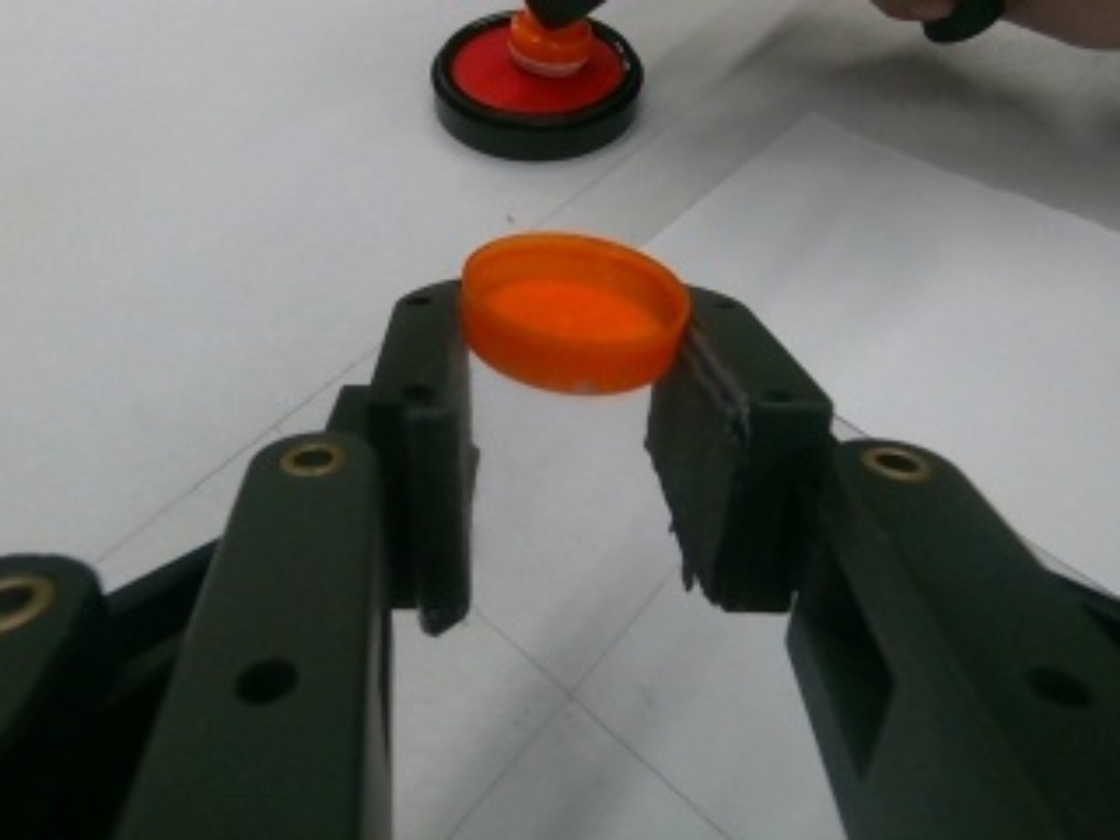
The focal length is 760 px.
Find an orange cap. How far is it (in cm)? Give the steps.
Position in the image: (579, 313)
Opposite edges: (463, 313), (691, 313)
Size in pixels = 691 − 463 = 228 px
True size ≈ 3.2 cm
Distance = focal length × true size ÷ size in pixels = 760 × 3.2 ÷ 228 = 10.7 cm
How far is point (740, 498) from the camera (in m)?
0.09
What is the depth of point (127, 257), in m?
0.21
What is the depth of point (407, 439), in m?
0.08
